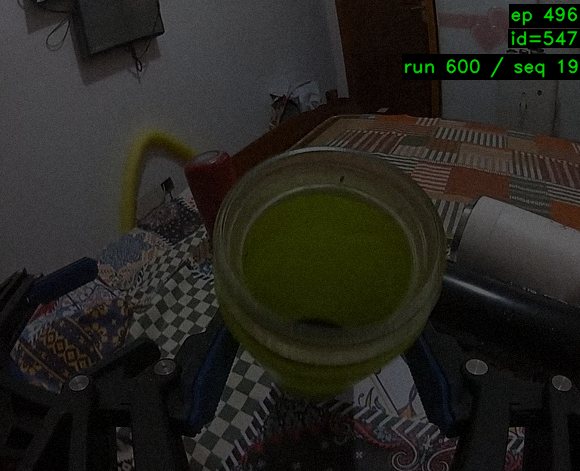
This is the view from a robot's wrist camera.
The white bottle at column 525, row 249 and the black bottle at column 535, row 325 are 2.7 inches apart.
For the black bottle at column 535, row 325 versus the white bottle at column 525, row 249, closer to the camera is the black bottle.
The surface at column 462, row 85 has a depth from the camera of 64.6 inches.
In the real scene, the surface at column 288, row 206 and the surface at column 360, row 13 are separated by 112.9 inches, point to point.
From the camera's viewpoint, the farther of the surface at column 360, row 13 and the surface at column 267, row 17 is the surface at column 360, row 13.
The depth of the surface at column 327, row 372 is 3.0 inches.
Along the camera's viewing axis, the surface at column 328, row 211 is 4.3 inches out.
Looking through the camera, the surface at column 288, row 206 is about 4.3 inches away.
